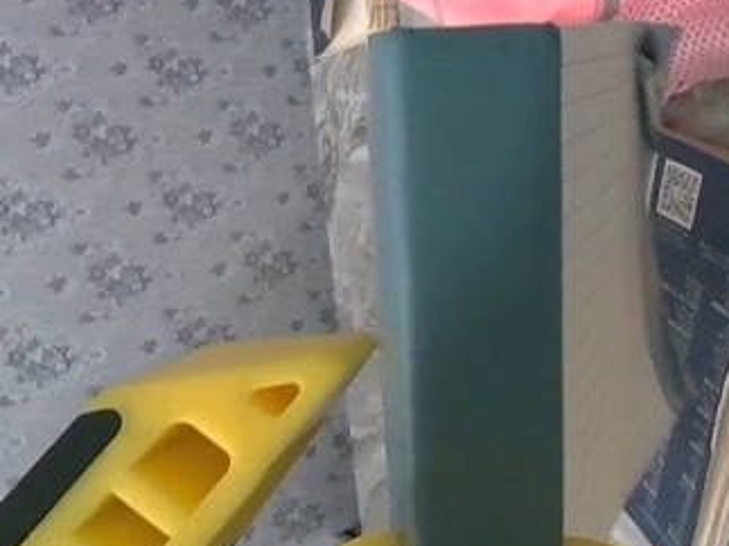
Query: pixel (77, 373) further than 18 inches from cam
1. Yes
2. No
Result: 1. Yes
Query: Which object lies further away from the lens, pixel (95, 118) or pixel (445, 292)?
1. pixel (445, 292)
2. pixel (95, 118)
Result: 2. pixel (95, 118)
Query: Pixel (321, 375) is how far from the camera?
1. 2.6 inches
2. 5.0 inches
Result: 2. 5.0 inches
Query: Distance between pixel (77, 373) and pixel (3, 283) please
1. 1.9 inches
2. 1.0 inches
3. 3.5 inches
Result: 3. 3.5 inches
